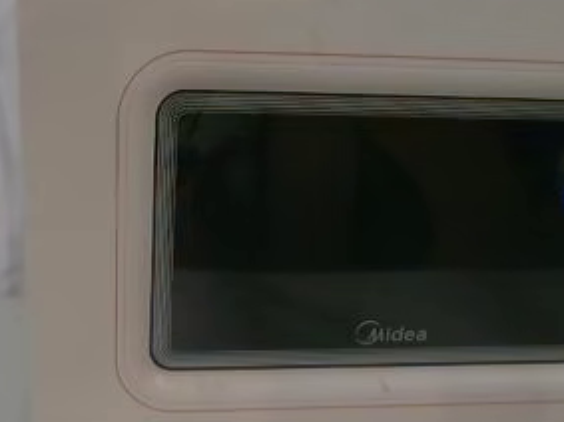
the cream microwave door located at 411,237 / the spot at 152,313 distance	0.12 m
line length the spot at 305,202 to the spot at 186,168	0.06 m
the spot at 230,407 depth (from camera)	0.36 m
